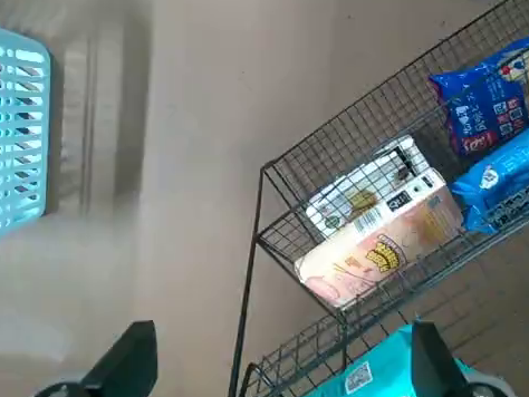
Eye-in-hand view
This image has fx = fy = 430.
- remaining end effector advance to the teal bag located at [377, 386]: 0.048 m.
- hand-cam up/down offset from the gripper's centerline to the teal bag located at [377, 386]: 0.054 m down.
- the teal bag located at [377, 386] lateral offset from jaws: 0.041 m right.
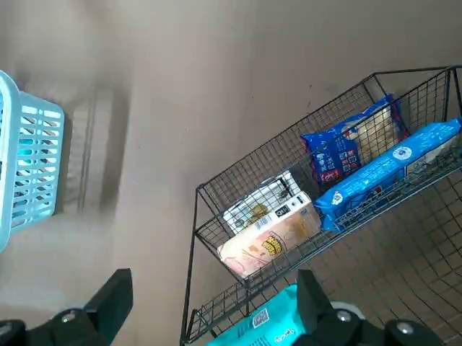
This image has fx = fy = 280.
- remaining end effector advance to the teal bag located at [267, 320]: 0.066 m.
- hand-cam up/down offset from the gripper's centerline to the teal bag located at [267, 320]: 0.075 m down.
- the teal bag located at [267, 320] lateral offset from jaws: 0.038 m right.
